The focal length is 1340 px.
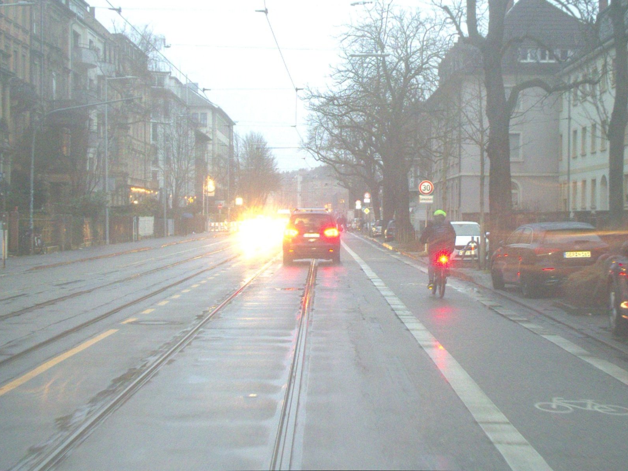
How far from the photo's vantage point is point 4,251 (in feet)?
151

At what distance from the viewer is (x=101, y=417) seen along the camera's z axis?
10440 mm

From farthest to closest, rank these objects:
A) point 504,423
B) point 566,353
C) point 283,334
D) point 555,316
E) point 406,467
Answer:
point 555,316, point 283,334, point 566,353, point 504,423, point 406,467

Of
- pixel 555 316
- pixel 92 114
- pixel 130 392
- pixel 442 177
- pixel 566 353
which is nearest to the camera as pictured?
pixel 130 392

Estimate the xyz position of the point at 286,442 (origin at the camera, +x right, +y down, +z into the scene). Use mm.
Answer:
(-193, 1428, 9331)

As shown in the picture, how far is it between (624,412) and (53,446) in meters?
4.95

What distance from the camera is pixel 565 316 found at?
70.1ft

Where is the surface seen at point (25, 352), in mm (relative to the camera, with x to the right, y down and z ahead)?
(-3288, 1325, 15397)

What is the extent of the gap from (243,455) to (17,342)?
829 cm

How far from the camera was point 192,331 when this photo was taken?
1813 cm

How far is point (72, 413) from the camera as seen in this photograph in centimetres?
1062

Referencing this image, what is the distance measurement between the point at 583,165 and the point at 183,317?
6160cm

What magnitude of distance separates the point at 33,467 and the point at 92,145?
61846mm

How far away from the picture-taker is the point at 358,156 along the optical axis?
184 feet

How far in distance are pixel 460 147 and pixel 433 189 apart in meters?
3.80

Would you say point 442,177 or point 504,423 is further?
point 442,177

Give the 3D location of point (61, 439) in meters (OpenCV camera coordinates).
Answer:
(-1.75, 1.40, 9.35)

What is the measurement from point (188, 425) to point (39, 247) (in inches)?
1659

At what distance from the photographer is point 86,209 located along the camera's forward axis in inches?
2600

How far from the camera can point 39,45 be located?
3097 inches

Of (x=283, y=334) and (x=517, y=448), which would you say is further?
(x=283, y=334)

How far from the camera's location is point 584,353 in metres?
16.2

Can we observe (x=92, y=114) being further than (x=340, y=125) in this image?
Yes
